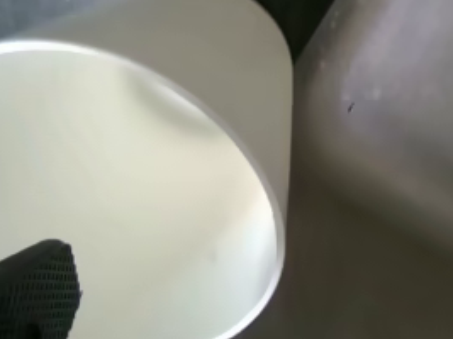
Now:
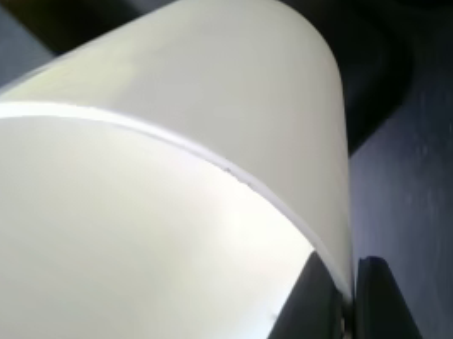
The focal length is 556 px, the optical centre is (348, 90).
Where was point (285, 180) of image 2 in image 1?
moved
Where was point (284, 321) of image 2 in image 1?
on the gripper
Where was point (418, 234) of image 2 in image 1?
out of view
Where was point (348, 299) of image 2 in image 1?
on the gripper
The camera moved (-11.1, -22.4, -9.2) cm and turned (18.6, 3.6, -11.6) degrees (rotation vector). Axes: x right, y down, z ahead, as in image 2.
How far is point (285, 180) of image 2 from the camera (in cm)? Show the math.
Same point in image 1: it moved, so can't triangulate
Depth ~ 8.4 cm
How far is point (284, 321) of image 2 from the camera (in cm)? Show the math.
Same point in image 1: it moves with the camera, so can't triangulate
Depth ~ 7.0 cm
